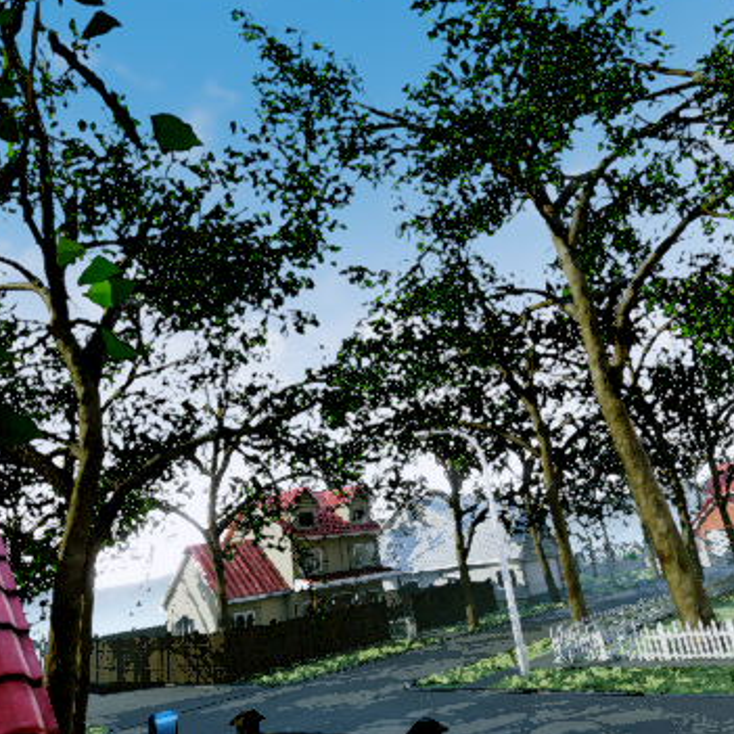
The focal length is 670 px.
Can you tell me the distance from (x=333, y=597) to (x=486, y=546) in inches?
611

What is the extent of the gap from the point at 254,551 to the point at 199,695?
14688mm

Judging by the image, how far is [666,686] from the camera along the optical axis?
2077cm

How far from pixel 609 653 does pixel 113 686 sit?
92.5 ft

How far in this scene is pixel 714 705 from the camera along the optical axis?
60.4 ft

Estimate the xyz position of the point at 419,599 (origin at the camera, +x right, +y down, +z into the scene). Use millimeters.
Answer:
(3332, 14206, 46091)

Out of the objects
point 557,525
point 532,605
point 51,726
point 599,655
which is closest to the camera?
point 51,726

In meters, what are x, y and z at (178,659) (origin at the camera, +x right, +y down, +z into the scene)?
(-10.01, 14.95, 38.81)

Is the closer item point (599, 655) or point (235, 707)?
point (599, 655)

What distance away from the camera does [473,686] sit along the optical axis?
83.3ft

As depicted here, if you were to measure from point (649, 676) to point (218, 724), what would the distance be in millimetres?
14372

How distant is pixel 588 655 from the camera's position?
26.3 meters

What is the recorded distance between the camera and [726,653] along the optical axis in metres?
23.1

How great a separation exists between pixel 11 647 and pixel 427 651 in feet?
111

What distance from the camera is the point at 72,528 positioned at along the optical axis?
34.7 feet

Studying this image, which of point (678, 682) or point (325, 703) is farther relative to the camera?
point (325, 703)

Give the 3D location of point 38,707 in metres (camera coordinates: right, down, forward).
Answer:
(-2.23, 2.23, 5.02)

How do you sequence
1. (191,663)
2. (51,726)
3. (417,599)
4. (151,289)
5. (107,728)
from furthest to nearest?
(417,599) > (191,663) > (107,728) > (151,289) > (51,726)

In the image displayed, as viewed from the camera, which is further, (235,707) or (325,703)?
(235,707)

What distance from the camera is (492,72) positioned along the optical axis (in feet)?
75.7

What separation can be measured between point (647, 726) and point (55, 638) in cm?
1388

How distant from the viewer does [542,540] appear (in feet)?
189

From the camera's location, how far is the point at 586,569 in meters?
75.9
